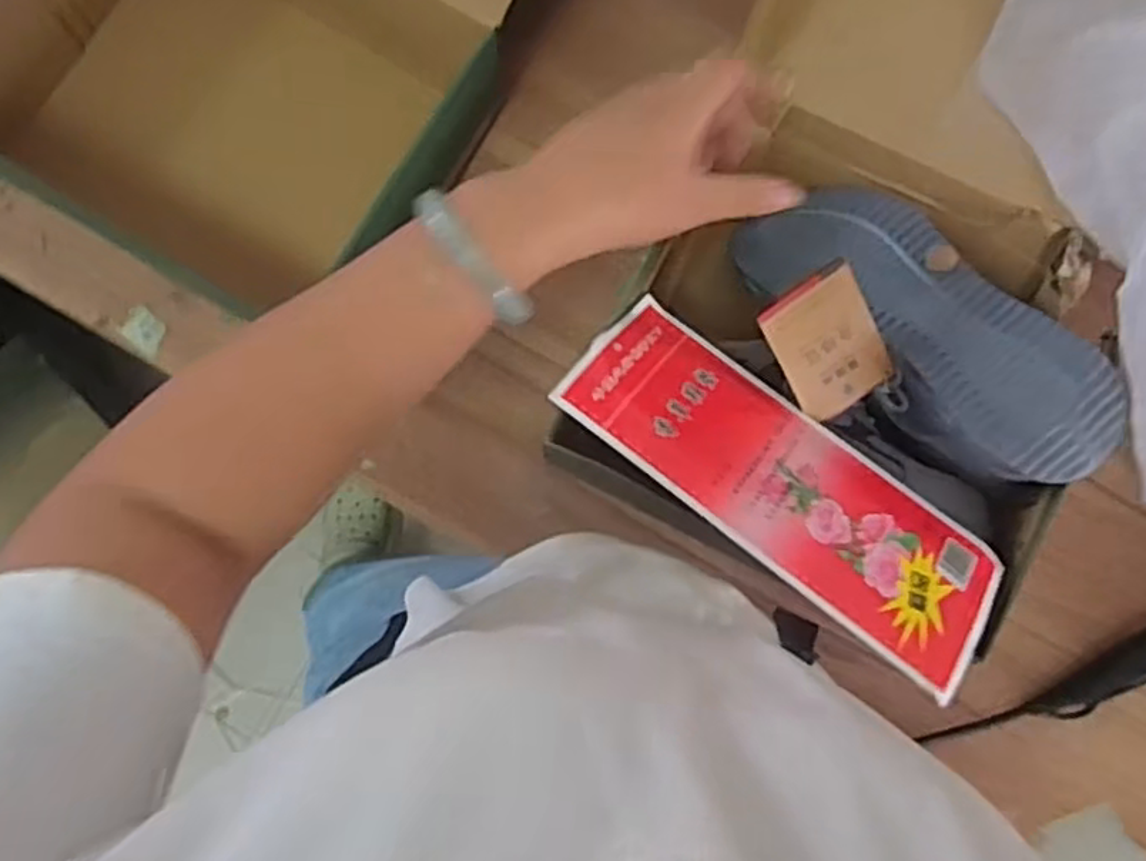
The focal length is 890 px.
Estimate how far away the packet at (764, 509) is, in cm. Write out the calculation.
Opposite edges: (595, 338), (981, 638)
True size: about 31.1 cm
Size in the image = sqrt((981 - 595)^2 + (638 - 338)^2) = 489 px
Distance from the camera = focal length * true size / size in the image = 890 * 31.1 / 489 = 56.6 cm
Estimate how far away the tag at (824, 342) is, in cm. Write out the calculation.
Opposite edges: (798, 285), (858, 402)
True size: about 8.7 cm
Size in the image = sqrt((858 - 798)^2 + (402 - 285)^2) = 131 px
Distance from the camera = focal length * true size / size in the image = 890 * 8.7 / 131 = 59.1 cm
